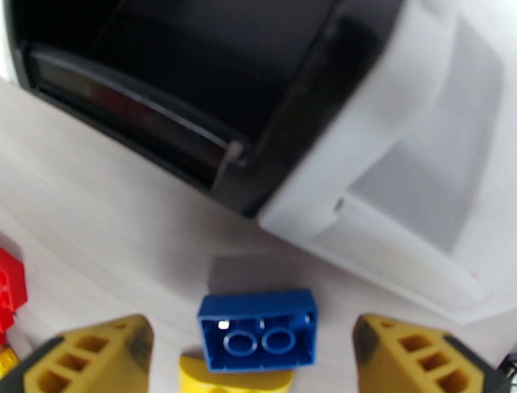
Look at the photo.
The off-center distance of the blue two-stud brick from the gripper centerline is 0.002 meters to the left.
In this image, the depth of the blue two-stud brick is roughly 0.099 meters.
